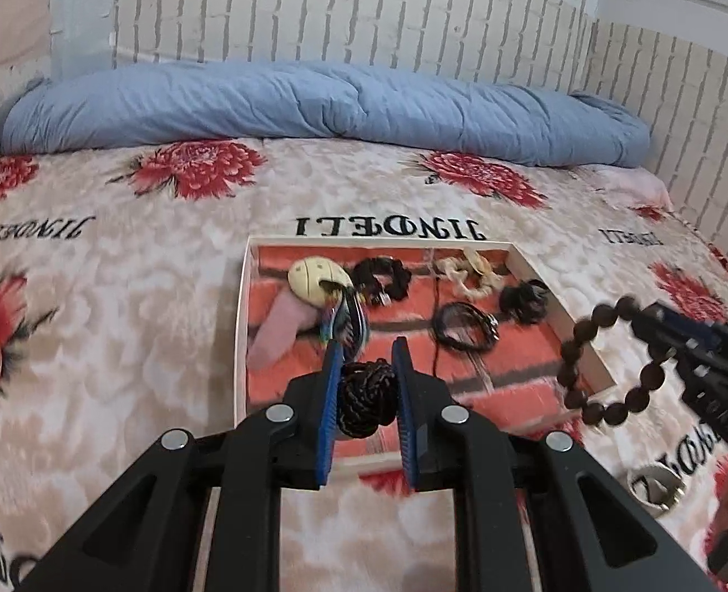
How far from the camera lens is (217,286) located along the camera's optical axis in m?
0.32

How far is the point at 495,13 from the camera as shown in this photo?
846 mm

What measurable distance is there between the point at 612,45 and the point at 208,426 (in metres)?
1.67

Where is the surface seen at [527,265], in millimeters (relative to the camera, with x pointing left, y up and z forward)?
(-204, 35, 393)

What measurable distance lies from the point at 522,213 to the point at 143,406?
596 mm

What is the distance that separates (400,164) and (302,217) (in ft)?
0.97

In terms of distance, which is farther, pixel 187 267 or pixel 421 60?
pixel 421 60

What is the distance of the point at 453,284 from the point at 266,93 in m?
0.56

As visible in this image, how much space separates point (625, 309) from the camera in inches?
6.78

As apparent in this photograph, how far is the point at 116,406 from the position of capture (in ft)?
0.68

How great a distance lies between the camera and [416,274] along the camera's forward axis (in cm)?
38.8

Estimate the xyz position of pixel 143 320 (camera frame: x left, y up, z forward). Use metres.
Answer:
(0.205, -0.027, 0.272)

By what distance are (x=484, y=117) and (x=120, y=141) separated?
0.86 metres

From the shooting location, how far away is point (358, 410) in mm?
100

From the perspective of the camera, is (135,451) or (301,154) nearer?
(135,451)

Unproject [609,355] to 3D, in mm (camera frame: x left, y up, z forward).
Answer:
(-291, -78, 329)

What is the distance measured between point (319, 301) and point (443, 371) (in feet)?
0.41

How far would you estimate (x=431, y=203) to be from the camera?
0.52 m

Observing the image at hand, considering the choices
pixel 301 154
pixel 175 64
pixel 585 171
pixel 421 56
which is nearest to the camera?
pixel 301 154

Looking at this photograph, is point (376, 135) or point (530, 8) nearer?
point (376, 135)

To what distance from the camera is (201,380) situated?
24.3 cm

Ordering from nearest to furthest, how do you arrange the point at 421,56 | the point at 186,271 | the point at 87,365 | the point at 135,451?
the point at 135,451 < the point at 87,365 < the point at 186,271 < the point at 421,56

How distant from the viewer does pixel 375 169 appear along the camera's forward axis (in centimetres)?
60.7
